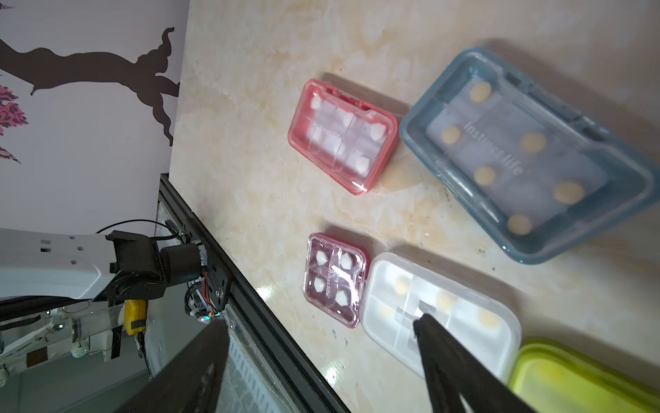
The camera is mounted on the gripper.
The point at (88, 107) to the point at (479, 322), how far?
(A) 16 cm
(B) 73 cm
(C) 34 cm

(B) 73 cm

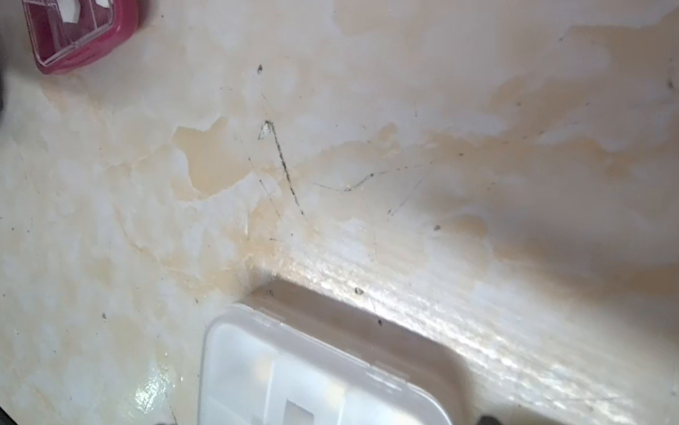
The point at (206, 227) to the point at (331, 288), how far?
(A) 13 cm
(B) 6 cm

(B) 6 cm

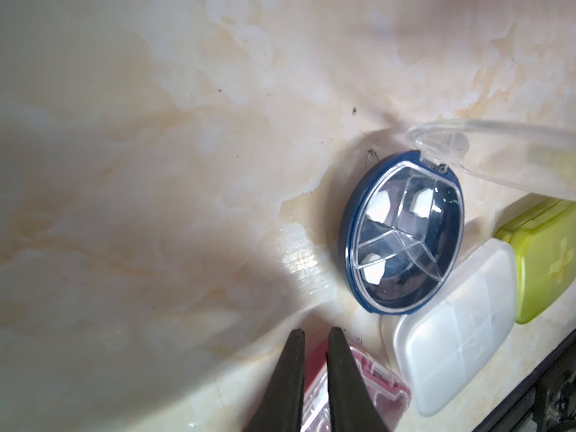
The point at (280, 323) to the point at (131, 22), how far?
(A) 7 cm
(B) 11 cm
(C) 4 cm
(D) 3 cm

(B) 11 cm

